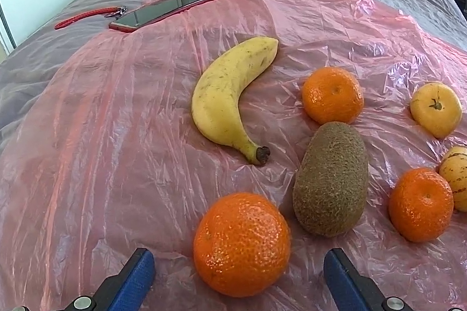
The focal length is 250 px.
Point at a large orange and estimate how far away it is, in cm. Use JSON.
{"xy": [240, 246], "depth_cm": 9.6}
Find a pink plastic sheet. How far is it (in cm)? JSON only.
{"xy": [107, 169], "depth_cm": 13.3}
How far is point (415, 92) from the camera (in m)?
0.17
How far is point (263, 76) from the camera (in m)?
0.19
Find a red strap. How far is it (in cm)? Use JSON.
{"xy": [107, 9], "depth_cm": 28.0}
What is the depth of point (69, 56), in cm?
20.1
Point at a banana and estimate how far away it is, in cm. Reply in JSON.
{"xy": [215, 114], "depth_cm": 14.8}
